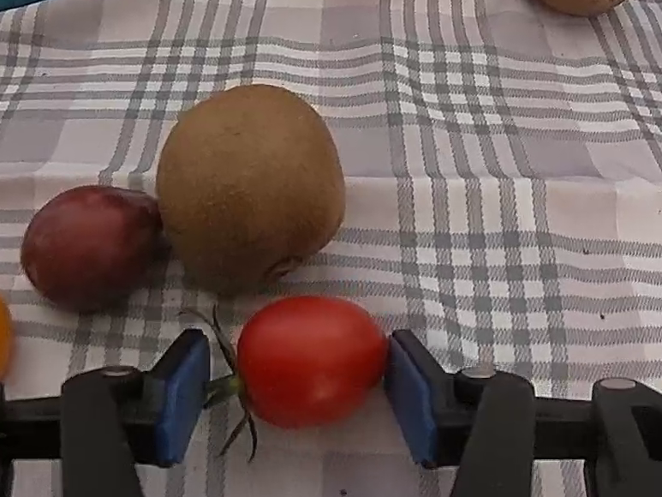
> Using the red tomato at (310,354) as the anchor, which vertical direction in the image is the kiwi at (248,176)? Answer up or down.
up
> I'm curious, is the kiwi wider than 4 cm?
yep
